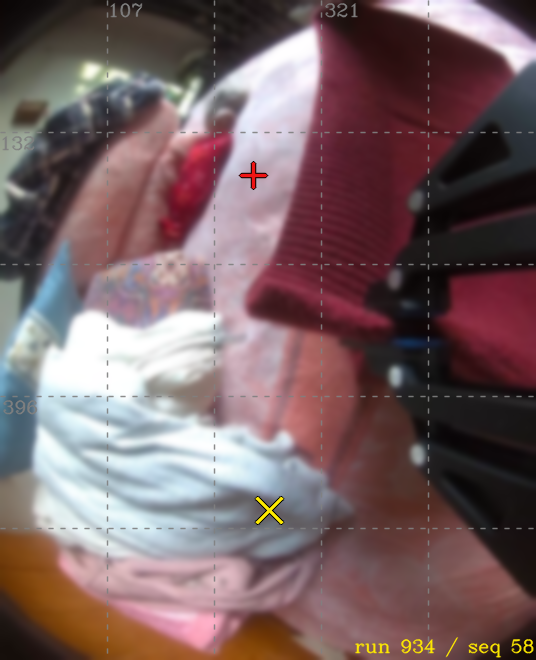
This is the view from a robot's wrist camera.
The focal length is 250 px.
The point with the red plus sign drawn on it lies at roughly 0.404 m from the camera.
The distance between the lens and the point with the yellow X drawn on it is 0.217 m.
